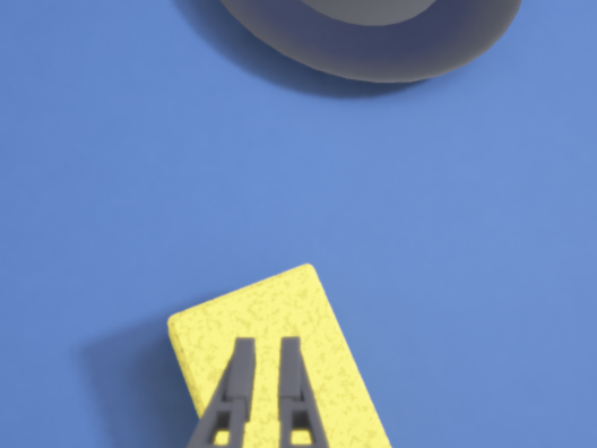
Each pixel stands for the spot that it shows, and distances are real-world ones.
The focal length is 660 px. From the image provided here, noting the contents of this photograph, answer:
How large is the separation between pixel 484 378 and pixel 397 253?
6.8 centimetres

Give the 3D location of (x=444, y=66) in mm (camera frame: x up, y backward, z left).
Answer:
(79, -324, -73)

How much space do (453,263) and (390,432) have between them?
8.4 centimetres

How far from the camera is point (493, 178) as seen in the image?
1.078 feet

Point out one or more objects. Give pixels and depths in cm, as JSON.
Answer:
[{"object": "sponge", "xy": [326, 363], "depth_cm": 24.8}]

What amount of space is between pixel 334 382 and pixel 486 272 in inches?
4.23

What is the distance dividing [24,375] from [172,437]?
6.4 centimetres

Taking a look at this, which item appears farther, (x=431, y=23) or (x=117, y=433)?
(x=431, y=23)

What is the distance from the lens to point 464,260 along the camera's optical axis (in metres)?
0.312

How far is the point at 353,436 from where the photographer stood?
0.242 meters

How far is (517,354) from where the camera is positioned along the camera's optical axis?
0.993 ft

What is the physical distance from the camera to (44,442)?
0.258m

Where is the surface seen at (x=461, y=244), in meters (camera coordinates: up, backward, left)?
(-0.010, -0.314, -0.079)

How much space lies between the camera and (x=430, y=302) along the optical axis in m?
0.303

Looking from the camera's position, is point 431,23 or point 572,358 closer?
point 572,358

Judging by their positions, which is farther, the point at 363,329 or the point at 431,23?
the point at 431,23

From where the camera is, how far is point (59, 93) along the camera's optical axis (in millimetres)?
301

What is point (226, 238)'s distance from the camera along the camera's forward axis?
295mm
